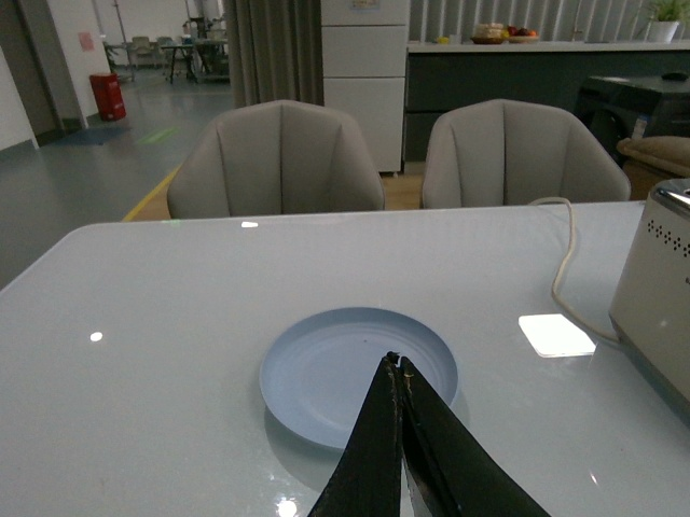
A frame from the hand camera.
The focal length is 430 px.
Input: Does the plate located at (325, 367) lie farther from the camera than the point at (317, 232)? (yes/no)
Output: No
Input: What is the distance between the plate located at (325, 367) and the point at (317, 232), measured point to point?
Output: Close to 35.5 cm.
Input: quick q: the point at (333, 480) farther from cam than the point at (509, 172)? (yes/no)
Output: No
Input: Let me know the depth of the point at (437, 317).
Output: Approximately 54.0 cm.
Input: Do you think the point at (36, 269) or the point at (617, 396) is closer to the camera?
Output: The point at (617, 396), it seems.
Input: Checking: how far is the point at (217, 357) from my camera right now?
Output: The depth is 48.4 cm.
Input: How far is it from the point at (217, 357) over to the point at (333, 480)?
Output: roughly 44.8 cm
